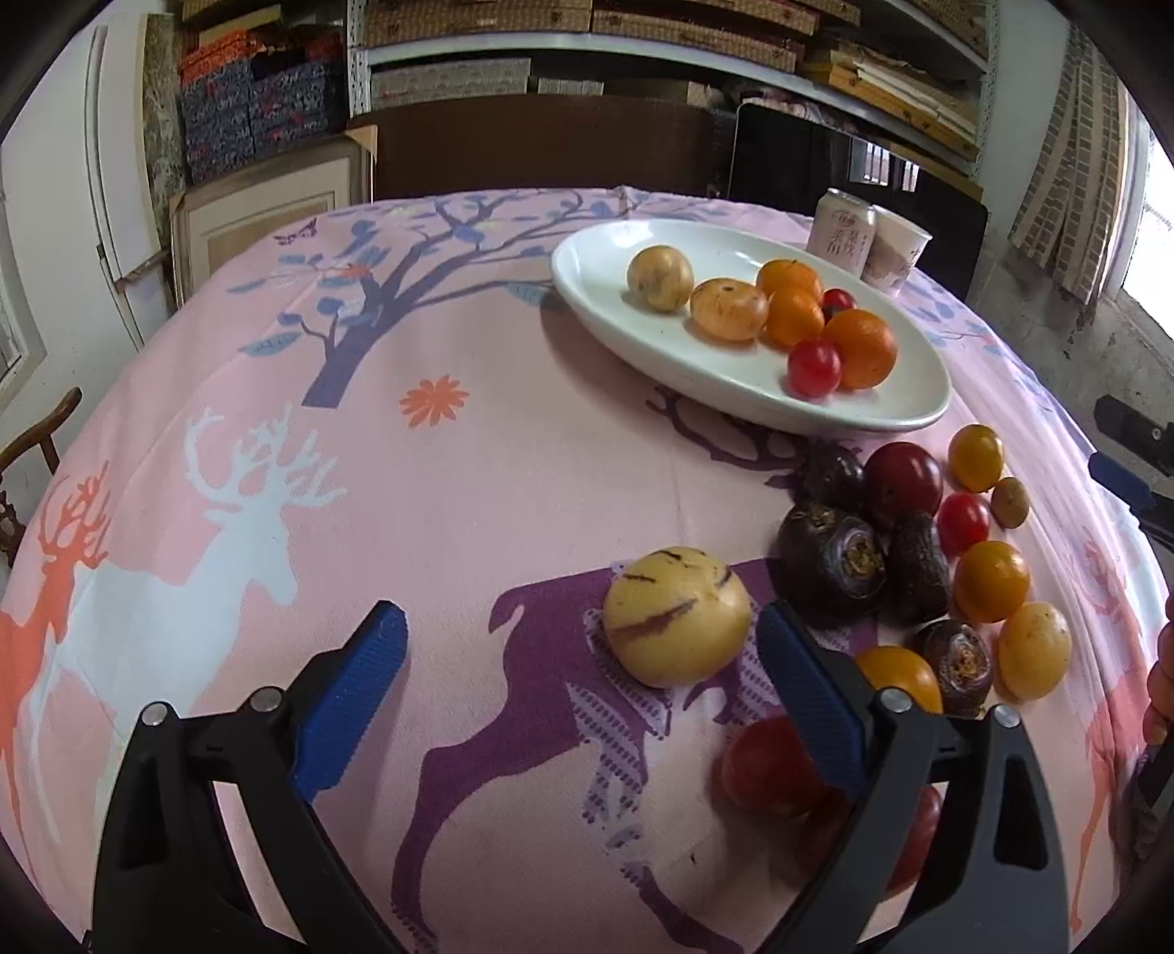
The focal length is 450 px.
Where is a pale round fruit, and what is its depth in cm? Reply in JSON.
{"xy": [679, 607], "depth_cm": 10.8}
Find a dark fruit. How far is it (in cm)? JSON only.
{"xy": [952, 647], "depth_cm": 10.6}
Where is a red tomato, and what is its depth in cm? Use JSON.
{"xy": [768, 770], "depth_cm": 8.6}
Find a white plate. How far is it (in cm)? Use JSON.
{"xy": [915, 379], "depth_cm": 21.8}
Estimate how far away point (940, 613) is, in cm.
11.6
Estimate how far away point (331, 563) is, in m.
0.139
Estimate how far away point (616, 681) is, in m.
0.123
